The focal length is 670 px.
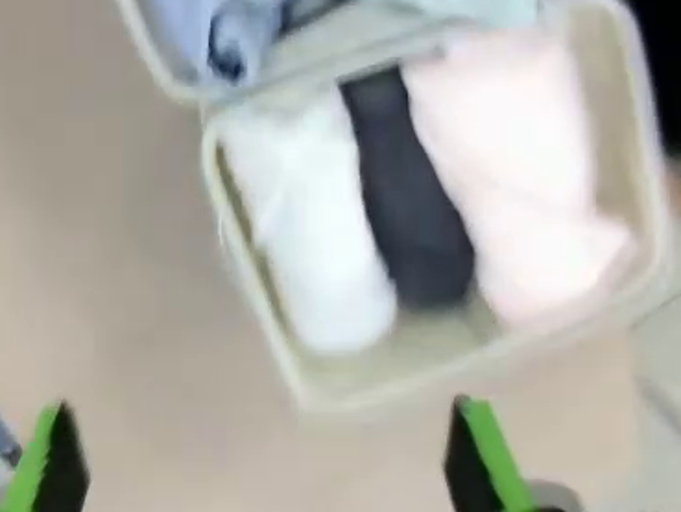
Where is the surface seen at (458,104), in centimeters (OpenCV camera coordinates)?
(6.8, -8.5, 37.2)

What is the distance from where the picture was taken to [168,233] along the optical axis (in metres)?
0.515

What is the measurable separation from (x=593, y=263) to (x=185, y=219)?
0.306 m

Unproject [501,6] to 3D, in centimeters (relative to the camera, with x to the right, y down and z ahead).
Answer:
(8.1, -12.0, 30.7)

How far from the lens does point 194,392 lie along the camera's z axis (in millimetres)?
576

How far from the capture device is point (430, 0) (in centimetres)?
33.6

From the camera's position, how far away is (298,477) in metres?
0.635

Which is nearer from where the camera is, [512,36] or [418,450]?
[512,36]

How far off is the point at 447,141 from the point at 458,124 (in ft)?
0.048

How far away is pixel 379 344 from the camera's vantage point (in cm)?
50.2

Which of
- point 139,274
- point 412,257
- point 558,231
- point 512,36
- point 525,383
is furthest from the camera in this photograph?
point 525,383

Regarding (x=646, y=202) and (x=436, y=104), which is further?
(x=646, y=202)

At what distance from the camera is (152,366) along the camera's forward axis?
0.559 m

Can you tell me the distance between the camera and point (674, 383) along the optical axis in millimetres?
1960

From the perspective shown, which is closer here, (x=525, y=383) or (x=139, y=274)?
(x=139, y=274)

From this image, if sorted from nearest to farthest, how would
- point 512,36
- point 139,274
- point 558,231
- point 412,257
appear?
point 512,36, point 558,231, point 412,257, point 139,274

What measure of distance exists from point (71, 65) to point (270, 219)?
190mm

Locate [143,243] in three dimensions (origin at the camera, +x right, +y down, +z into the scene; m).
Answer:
(-0.156, -0.010, 0.514)

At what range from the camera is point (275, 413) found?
600mm

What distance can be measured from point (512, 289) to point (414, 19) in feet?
0.642

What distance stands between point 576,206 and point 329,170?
0.526 ft

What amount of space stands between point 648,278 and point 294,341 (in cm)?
26.2

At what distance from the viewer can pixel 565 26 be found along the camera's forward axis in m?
0.390
